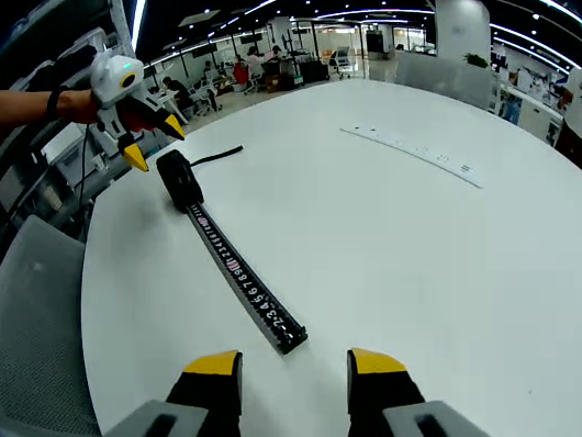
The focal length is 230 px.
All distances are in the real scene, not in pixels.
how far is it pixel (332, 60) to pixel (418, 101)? 5.165 m
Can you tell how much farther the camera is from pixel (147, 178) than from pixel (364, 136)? 0.071 m
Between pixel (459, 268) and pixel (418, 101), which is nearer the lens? pixel (459, 268)
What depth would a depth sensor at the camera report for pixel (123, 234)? 0.338 m
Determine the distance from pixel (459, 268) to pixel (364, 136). 0.317 m
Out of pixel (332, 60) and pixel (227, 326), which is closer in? pixel (227, 326)
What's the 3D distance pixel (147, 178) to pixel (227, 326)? 0.469 m
